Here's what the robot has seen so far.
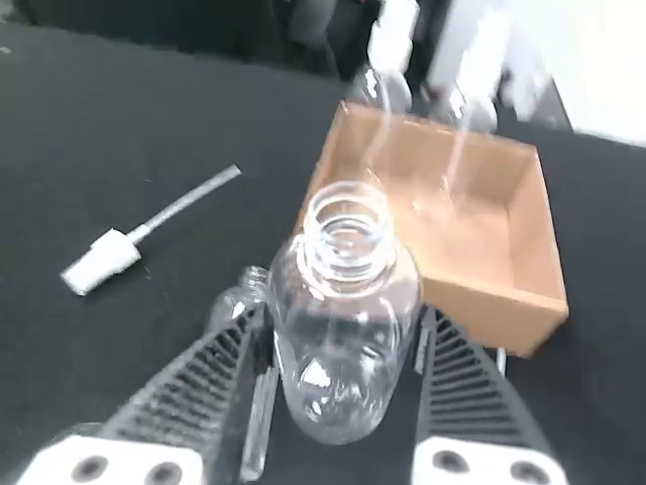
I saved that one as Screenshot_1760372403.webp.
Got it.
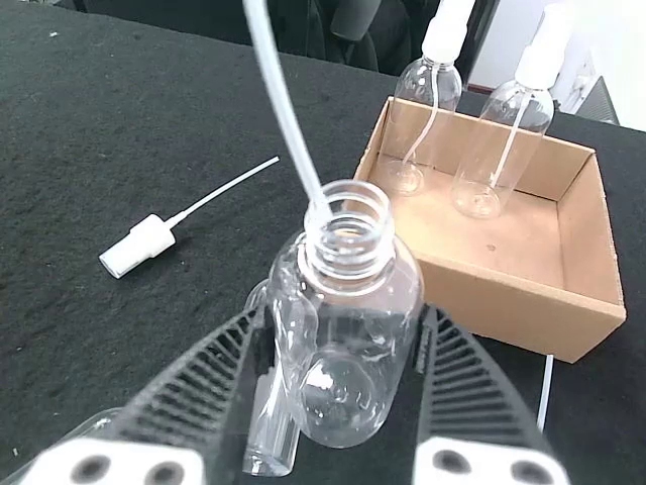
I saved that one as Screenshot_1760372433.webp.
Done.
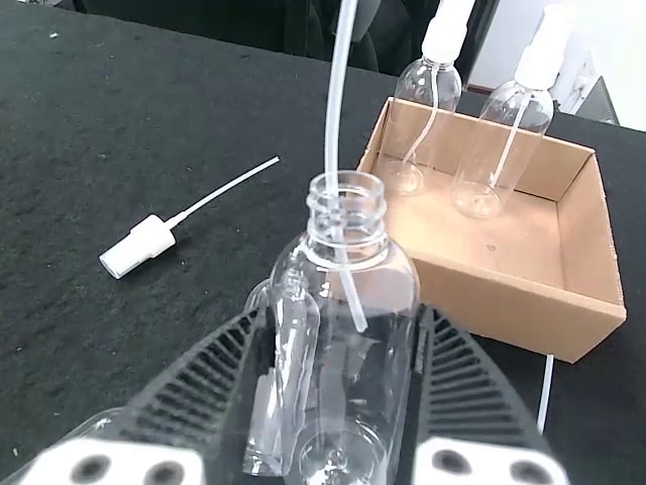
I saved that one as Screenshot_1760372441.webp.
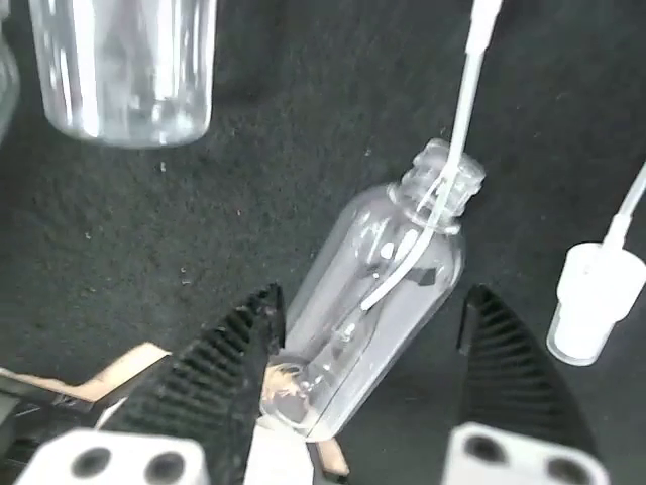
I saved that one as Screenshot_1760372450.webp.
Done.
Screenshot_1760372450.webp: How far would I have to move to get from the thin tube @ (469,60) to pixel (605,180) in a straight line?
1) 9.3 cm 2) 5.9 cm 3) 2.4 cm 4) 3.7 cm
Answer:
2) 5.9 cm
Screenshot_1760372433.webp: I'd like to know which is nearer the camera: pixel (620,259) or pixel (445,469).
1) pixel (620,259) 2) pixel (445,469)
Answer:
2) pixel (445,469)
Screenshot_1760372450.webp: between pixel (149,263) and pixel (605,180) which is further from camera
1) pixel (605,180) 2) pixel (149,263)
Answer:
2) pixel (149,263)
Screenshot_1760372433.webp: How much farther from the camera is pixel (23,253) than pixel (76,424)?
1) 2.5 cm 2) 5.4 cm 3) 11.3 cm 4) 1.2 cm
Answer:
2) 5.4 cm
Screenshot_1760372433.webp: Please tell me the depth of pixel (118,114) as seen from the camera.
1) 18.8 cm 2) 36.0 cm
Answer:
2) 36.0 cm
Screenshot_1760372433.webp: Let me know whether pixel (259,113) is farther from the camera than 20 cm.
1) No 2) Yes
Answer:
2) Yes
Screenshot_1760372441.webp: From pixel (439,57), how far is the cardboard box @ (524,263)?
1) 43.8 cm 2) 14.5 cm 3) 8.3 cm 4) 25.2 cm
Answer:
2) 14.5 cm
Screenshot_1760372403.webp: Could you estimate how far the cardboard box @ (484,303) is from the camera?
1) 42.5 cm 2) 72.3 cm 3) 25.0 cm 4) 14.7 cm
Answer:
3) 25.0 cm
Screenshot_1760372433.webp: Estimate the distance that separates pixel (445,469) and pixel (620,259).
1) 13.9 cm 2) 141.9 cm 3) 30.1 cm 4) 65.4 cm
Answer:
3) 30.1 cm
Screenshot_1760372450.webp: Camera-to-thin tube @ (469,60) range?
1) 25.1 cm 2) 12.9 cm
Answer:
2) 12.9 cm
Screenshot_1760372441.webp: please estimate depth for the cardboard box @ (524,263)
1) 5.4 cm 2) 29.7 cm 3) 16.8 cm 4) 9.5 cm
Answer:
2) 29.7 cm
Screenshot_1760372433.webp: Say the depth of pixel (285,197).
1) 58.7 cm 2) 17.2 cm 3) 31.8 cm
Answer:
3) 31.8 cm
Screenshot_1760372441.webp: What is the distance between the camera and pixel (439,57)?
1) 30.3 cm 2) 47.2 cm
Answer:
1) 30.3 cm
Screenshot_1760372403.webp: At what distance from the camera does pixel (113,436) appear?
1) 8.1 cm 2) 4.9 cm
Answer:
1) 8.1 cm
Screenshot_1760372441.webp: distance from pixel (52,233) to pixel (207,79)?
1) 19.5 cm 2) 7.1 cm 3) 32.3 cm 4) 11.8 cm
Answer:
1) 19.5 cm
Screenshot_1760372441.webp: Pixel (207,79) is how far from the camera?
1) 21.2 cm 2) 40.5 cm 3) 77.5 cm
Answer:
2) 40.5 cm
